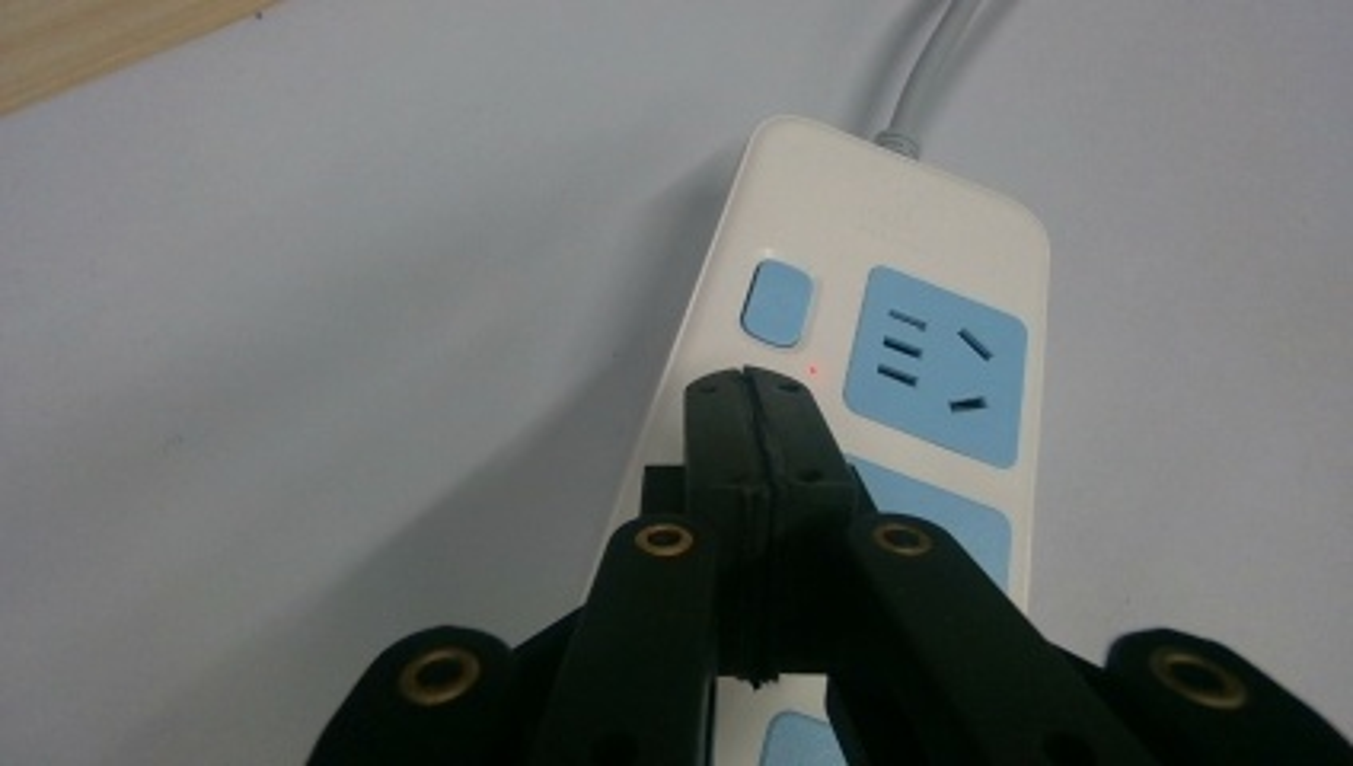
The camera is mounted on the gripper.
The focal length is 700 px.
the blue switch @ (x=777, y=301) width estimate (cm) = 1
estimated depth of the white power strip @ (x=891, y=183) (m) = 0.15
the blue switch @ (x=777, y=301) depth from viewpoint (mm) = 130
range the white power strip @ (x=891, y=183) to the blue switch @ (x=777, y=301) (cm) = 4
